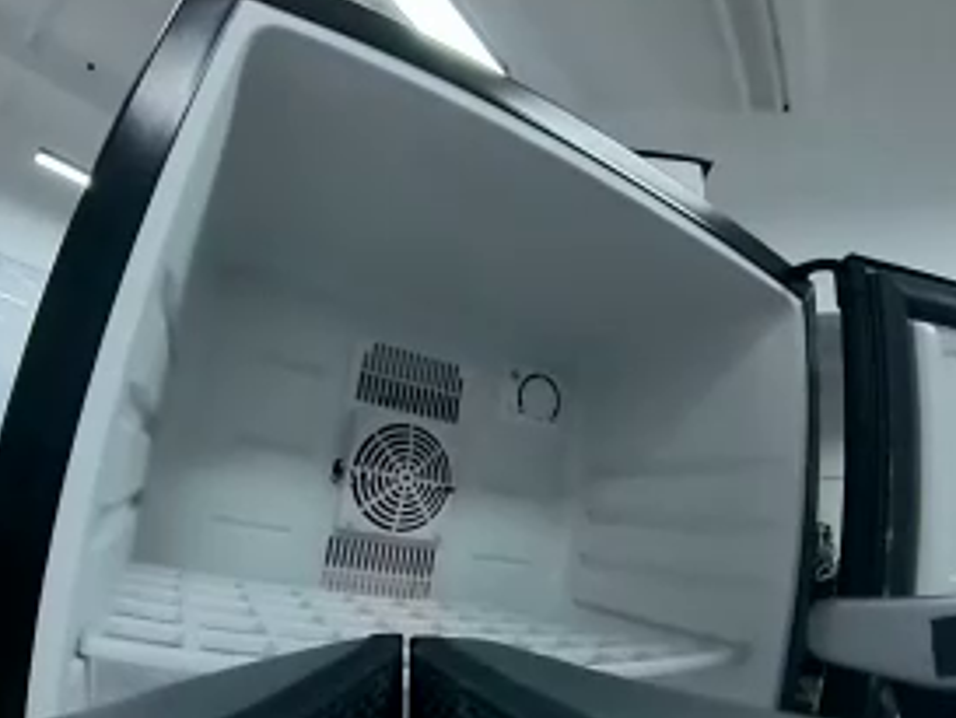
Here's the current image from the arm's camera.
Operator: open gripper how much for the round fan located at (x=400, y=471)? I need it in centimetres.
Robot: Roughly 7.8 cm
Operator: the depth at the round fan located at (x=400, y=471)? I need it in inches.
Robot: Roughly 15.6 in
